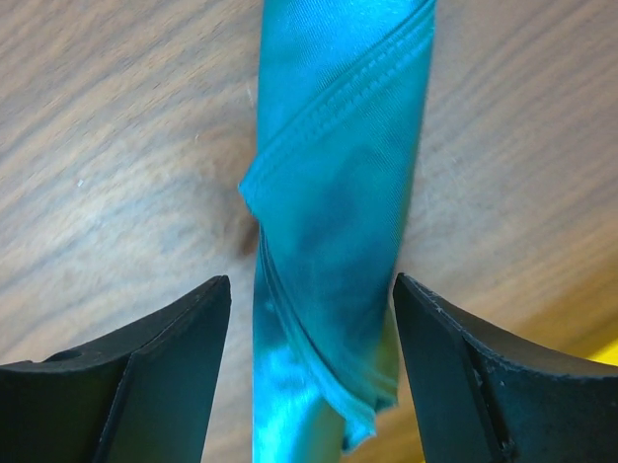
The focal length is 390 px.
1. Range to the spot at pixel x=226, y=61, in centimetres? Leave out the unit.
13.4
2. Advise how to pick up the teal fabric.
pinch it gently between the fingers
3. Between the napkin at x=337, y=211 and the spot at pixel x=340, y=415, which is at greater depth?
spot at pixel x=340, y=415
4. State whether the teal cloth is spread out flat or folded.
folded
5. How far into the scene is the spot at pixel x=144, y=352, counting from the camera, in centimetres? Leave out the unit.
7.8
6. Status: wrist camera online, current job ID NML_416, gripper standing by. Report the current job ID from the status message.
NML_416
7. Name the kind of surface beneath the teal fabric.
wood-grain surface
